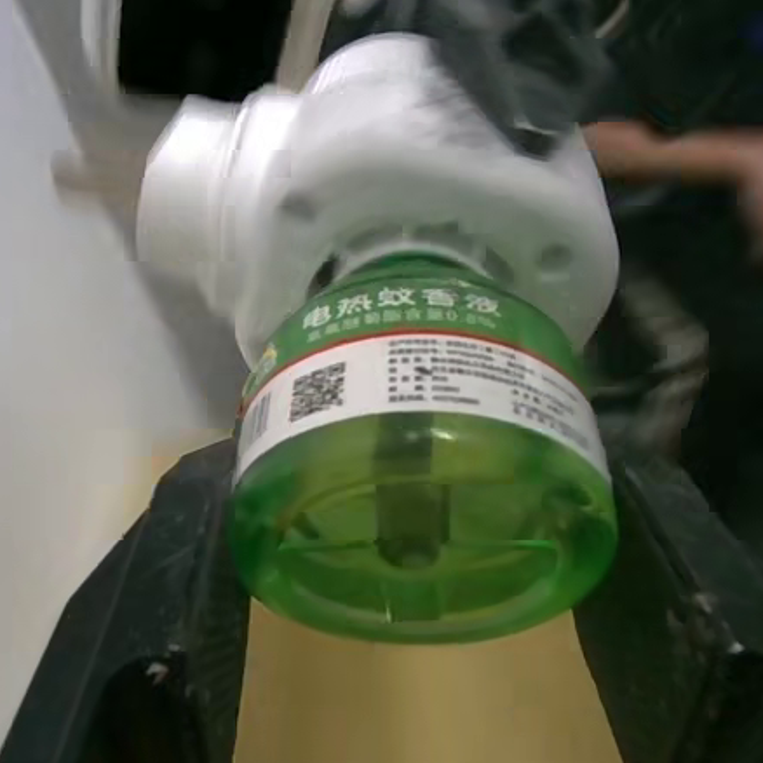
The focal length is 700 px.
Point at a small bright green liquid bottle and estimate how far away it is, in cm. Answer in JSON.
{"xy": [422, 497], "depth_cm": 6.6}
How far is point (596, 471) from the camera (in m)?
0.068
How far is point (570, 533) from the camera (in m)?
0.070
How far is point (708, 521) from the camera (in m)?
0.067
